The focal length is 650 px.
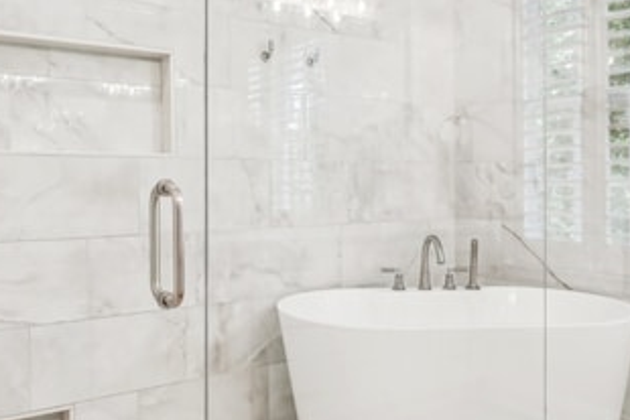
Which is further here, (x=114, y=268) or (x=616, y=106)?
(x=616, y=106)

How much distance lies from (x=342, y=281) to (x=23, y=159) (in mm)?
1141

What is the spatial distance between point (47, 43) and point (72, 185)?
45cm

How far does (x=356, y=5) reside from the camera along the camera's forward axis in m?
2.23

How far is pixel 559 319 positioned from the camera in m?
2.36

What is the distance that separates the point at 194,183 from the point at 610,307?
161cm

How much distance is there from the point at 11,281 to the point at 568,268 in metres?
1.91

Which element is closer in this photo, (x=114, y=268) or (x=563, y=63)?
(x=114, y=268)

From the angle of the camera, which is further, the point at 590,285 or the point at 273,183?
the point at 590,285

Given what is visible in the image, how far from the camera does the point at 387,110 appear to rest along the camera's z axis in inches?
92.7

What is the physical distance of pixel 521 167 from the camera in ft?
7.98

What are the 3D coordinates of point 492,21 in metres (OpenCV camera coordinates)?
(0.66, -0.71, 2.45)

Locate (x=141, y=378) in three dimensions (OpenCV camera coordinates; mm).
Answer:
(-555, 532, 2033)

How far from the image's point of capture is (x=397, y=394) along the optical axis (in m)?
2.22

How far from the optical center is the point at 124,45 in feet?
6.59

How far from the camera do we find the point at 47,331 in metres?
2.03

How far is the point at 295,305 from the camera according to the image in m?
2.20

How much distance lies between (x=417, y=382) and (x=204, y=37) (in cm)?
132

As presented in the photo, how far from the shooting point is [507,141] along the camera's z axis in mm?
2456

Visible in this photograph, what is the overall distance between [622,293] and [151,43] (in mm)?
1912

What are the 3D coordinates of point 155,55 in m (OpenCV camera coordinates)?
(-0.51, -0.49, 2.01)
